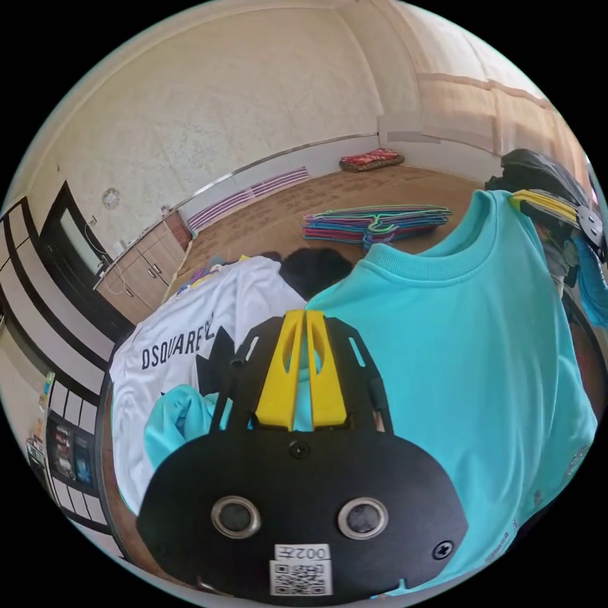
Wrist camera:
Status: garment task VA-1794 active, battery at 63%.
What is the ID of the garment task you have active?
The active garment task is VA-1794.
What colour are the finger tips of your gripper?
Yellow
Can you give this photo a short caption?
A gripper reaches over clothes laid out in a room, with a pile of hangers behind them.
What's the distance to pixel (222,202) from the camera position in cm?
176.7 cm.
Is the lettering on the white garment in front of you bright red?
No, the lettering is black.
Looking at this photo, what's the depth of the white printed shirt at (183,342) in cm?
44.7 cm.
